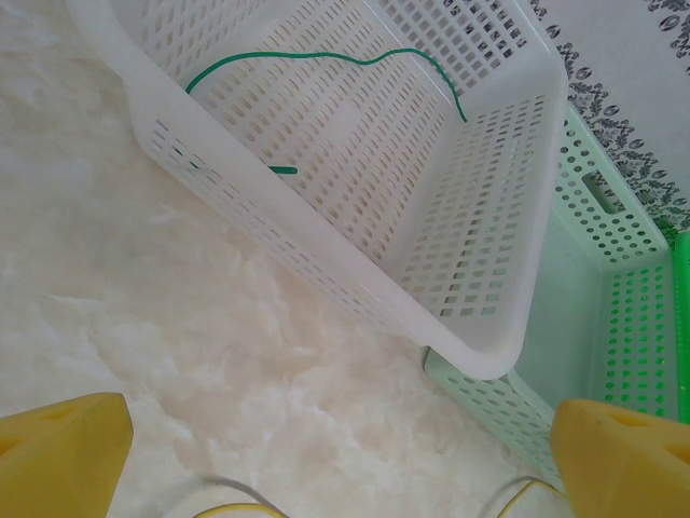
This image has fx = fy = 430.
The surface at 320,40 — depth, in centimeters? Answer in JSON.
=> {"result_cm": 34.9}
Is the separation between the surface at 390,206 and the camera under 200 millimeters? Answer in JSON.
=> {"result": false}
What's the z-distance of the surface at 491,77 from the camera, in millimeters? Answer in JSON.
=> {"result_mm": 417}
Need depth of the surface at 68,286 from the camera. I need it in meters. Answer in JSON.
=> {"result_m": 0.206}
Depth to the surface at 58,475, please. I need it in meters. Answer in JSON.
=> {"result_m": 0.073}
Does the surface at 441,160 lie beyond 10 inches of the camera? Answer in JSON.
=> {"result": true}
